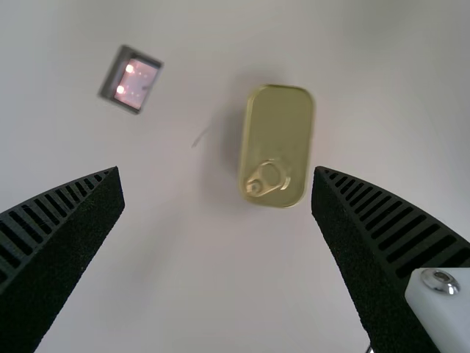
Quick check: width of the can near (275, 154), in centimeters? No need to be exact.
5 cm.

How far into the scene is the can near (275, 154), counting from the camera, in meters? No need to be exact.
0.23 m.

